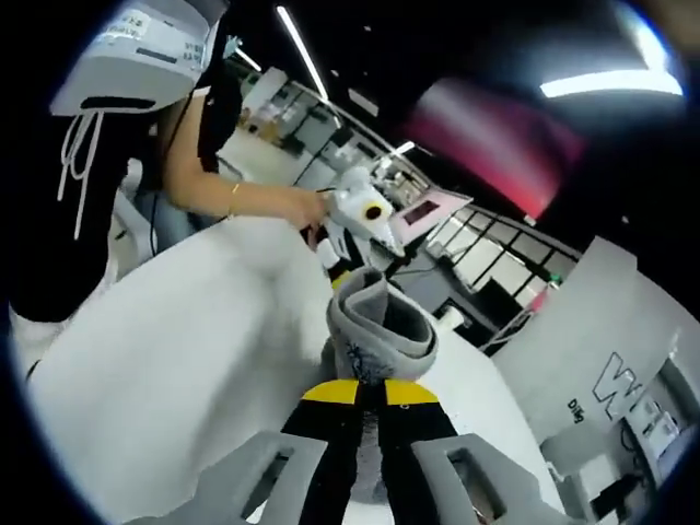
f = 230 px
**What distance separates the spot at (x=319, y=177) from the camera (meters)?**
It's roughly 3.612 m from the lens.

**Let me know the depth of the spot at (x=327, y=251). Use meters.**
Roughly 0.263 m from the viewpoint.

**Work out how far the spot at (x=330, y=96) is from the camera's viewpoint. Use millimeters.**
Depth: 4569 mm.

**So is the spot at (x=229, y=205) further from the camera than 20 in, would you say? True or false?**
false

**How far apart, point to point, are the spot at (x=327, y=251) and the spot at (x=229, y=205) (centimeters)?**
About 21.8 cm apart.

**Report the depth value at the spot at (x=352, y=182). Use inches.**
It's 11.5 in away.

